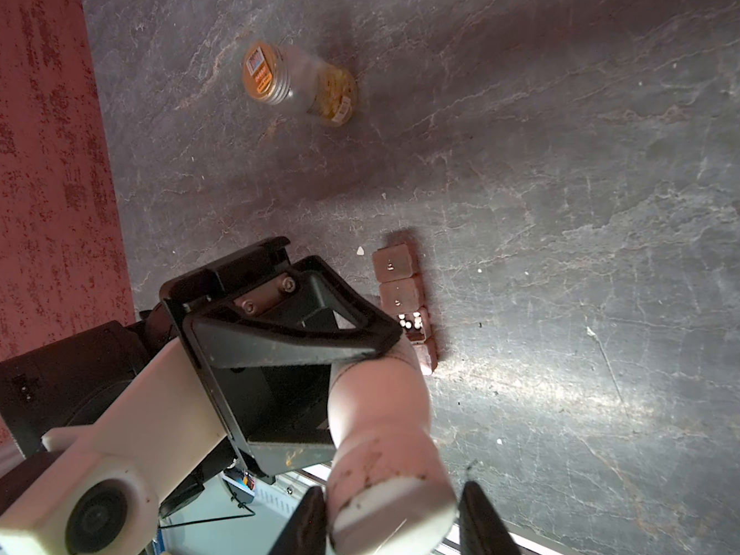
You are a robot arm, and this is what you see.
Which direction, right or left, do you sweep the small amber bottle @ (289, 79) to get it farther from the gripper, as the camera sees it? Answer: left
Imagine walking toward the camera from a point far beyond both objects along its line of sight. Which would you reach second, the small amber bottle @ (289, 79) or the white bottle @ (392, 499)? Answer: the white bottle
Stretching a string straight from the camera to each, which of the small amber bottle @ (289, 79) or the white bottle @ (392, 499) needs more string? Answer: the small amber bottle
